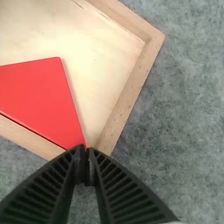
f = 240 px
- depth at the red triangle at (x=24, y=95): 14.0 centimeters
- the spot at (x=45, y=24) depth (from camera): 16.4 centimeters
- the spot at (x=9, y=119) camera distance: 13.9 centimeters
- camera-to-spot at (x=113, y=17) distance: 18.2 centimeters
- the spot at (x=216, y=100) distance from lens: 20.4 centimeters
